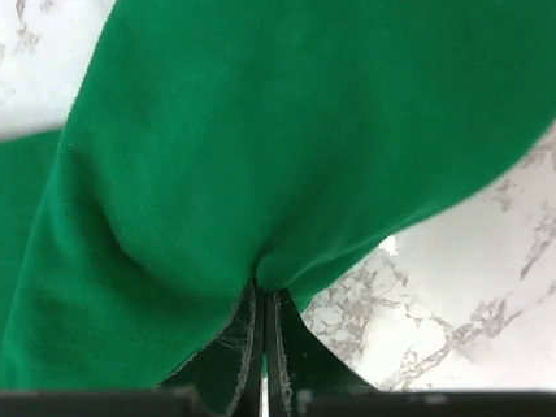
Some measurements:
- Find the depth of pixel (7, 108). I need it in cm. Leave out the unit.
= 15.1
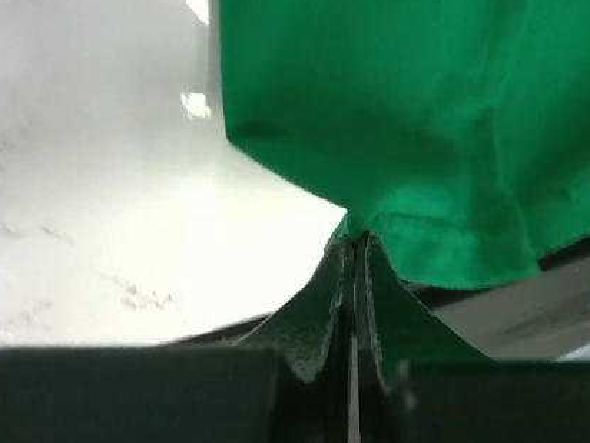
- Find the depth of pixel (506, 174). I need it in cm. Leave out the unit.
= 22.5
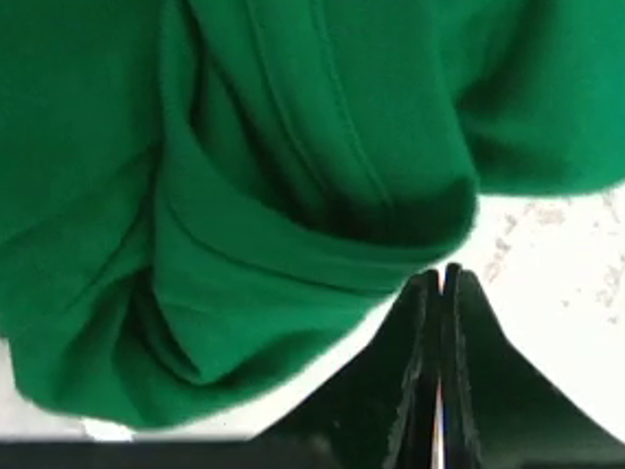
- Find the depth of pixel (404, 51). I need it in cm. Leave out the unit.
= 14.1
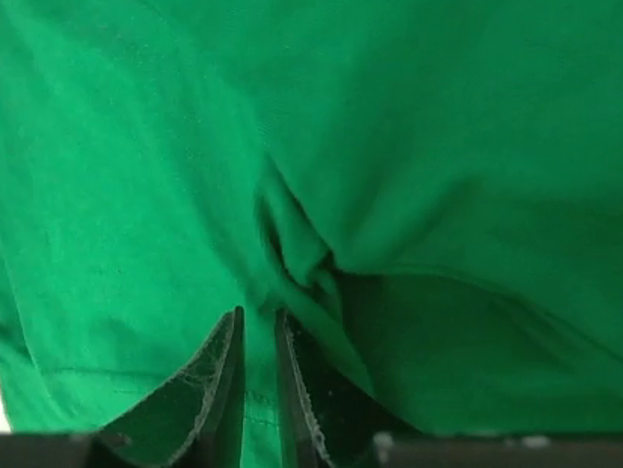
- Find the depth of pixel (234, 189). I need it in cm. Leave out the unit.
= 14.2
